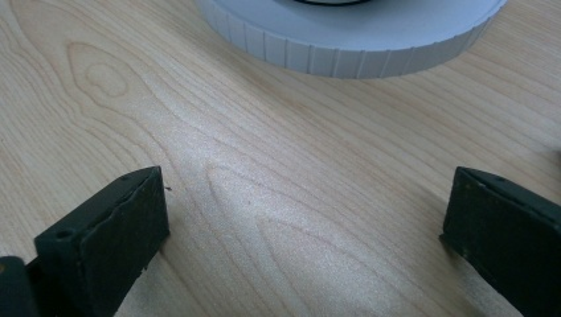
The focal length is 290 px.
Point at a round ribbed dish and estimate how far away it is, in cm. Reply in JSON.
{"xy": [376, 38], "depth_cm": 11.7}
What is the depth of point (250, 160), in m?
0.11
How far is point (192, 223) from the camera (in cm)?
9.6
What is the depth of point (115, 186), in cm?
6.6
